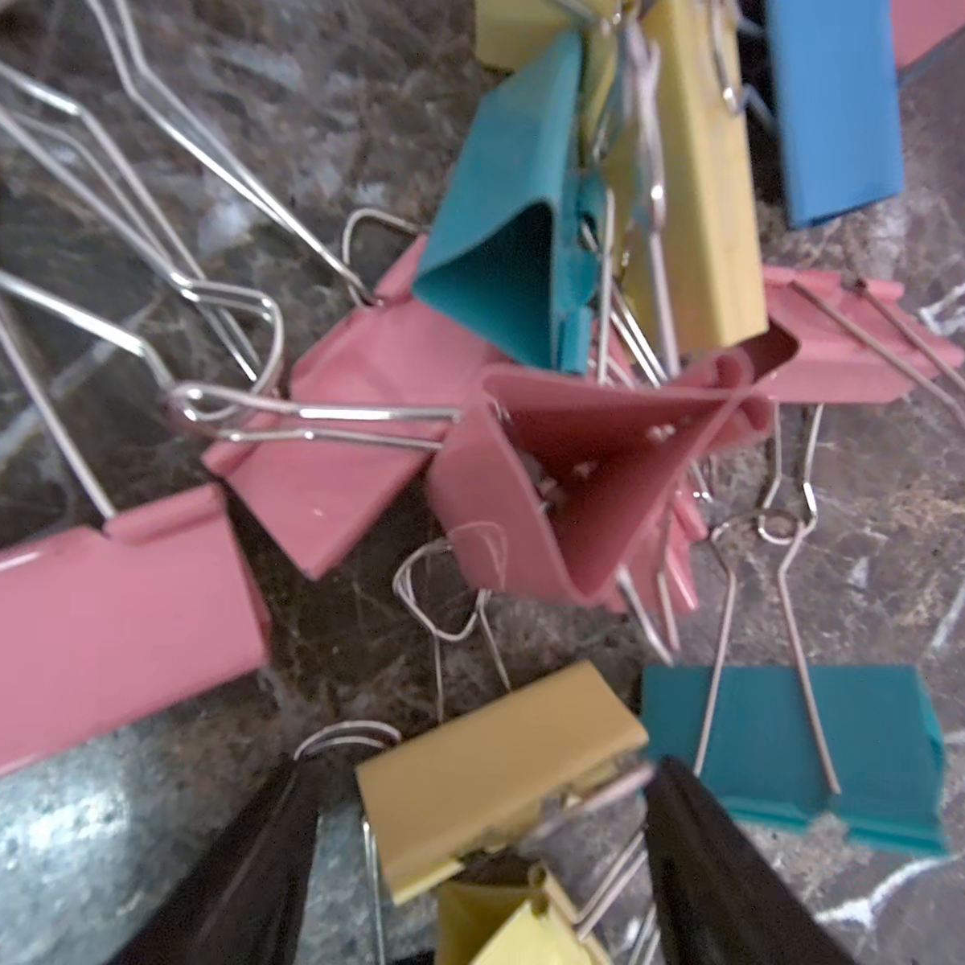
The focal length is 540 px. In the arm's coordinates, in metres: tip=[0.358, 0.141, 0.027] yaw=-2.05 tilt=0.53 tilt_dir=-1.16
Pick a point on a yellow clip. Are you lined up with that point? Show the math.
Yellow clip: at (457, 792)
Where the gripper would land: (478, 792)
Offset right in the image ≈ -0.005 m
Offset up in the image ≈ 0.003 m
Image right, in the arm's axes = (cos(yaw), sin(yaw)) = (cos(-2.05), sin(-2.05)) = (-0.461, -0.887)
Image up, in the arm's axes = (-sin(yaw), cos(yaw)) = (0.887, -0.461)
Move = offset right × image right + offset up × image up = -0.005 × (-0.461, -0.887) + 0.003 × (0.887, -0.461) = (0.005, 0.003) m
New position = tip + move = (0.358, 0.141) + (0.005, 0.003) = (0.363, 0.144) m
Distance to move = √(0.005² + 0.003²) = 0.006 m
Lined up (within 0.02 m)? 0.006 < 0.02, so yes
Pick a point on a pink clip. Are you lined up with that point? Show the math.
Pink clip: at (397, 356)
Where the gripper would land: (478, 792)
Offset right in the image ≈ -0.015 m
Offset up in the image ≈ 0.070 m
Image right, in the arm's axes = (cos(yaw), sin(yaw)) = (cos(-2.05), sin(-2.05)) = (-0.461, -0.887)
Image up, in the arm's axes = (-sin(yaw), cos(yaw)) = (0.887, -0.461)
Move = offset right × image right + offset up × image up = -0.015 × (-0.461, -0.887) + 0.070 × (0.887, -0.461) = (0.069, -0.019) m
New position = tip + move = (0.358, 0.141) + (0.069, -0.019) = (0.427, 0.122) m
Distance to move = √(0.069² + (-0.019)²) = 0.072 m
Lined up (within 0.02 m)? 0.072 ≥ 0.02, so no
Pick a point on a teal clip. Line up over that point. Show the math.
Teal clip: at (912, 761)
Where the gripper would land: (478, 792)
Offset right in the image ≈ 0.057 m
Offset up in the image ≈ 0.013 m
Image right, in the arm's axes = (cos(yaw), sin(yaw)) = (cos(-2.05), sin(-2.05)) = (-0.461, -0.887)
Image up, in the arm's axes = (-sin(yaw), cos(yaw)) = (0.887, -0.461)
Move = offset right × image right + offset up × image up = 0.057 × (-0.461, -0.887) + 0.013 × (0.887, -0.461) = (-0.015, -0.057) m
New position = tip + move = (0.358, 0.141) + (-0.015, -0.057) = (0.343, 0.084) m
Distance to move = √((-0.015)² + (-0.057)²) = 0.059 m
Lined up before moving (within 0.02 m)? 0.059 ≥ 0.02, so no
